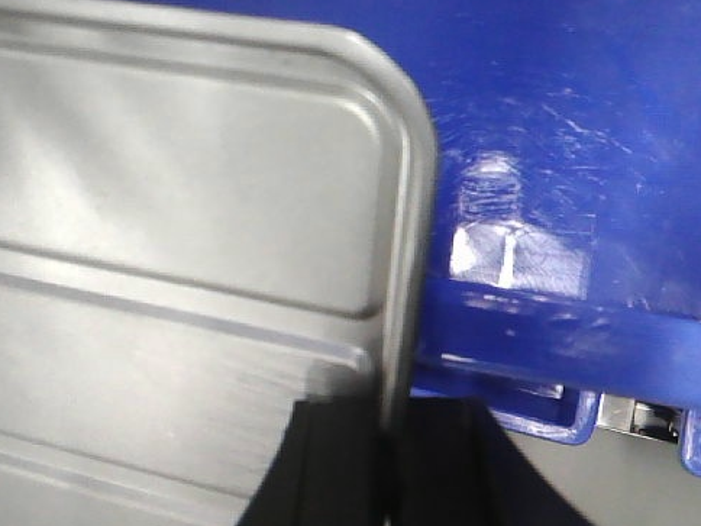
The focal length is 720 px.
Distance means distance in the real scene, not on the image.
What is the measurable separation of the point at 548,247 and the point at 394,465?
215 mm

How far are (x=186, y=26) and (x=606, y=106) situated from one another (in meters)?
0.221

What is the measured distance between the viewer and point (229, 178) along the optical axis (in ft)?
0.425

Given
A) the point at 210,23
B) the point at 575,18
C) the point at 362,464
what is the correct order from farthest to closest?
the point at 575,18 > the point at 210,23 > the point at 362,464

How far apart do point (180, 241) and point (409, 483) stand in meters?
0.068

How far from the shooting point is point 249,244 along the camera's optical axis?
0.130 metres

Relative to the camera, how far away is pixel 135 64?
0.130 meters

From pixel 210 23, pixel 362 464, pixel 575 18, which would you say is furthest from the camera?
pixel 575 18

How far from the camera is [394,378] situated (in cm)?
11.6

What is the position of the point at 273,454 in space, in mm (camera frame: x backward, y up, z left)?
(-135, -36, 14)

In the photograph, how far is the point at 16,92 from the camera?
13.8 cm

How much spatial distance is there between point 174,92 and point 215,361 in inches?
1.96

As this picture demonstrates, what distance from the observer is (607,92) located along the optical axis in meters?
0.296

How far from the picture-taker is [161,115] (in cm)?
13.1

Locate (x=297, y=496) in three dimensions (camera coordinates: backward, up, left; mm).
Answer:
(-86, -28, 6)

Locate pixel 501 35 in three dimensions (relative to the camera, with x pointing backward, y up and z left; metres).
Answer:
(-0.307, 0.099, -0.065)

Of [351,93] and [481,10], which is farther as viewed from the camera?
[481,10]

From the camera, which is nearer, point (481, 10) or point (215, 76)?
point (215, 76)

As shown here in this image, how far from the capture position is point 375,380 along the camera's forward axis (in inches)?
4.73

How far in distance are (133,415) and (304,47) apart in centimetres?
7.9

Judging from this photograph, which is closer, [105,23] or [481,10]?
[105,23]

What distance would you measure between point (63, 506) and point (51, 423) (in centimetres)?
1.8

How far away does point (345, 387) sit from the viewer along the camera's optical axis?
12.4 centimetres
